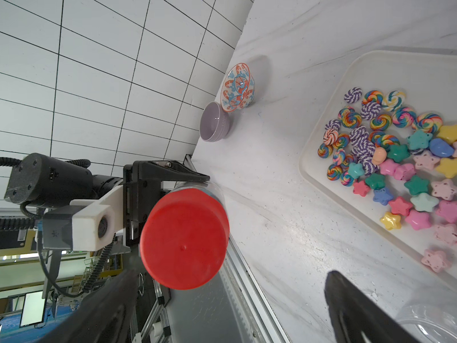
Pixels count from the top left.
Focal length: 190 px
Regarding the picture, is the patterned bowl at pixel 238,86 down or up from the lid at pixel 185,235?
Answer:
up
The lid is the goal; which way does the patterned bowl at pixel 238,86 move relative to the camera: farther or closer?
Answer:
closer
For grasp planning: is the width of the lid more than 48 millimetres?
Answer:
yes
